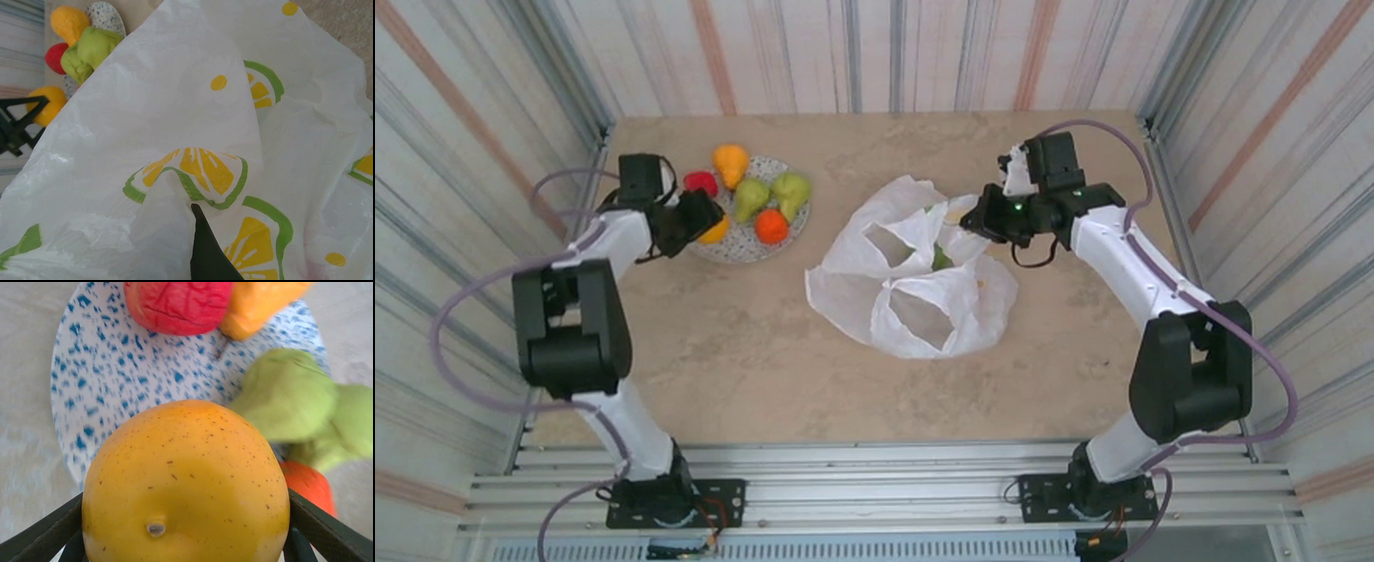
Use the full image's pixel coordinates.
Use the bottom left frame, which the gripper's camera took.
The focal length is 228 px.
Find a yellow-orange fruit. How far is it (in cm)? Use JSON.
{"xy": [185, 483], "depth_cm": 6.3}
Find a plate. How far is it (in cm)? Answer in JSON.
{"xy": [99, 369], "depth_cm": 14.1}
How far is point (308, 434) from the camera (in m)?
0.147
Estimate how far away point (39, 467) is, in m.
0.131
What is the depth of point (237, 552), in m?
0.060
